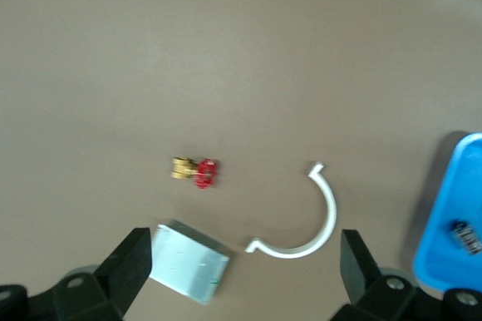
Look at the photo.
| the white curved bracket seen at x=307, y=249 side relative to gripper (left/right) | Right |
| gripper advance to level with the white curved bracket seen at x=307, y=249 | 37.1 cm |
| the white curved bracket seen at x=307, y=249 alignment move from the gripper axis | 8.0 cm to the right, 18.4 cm down |
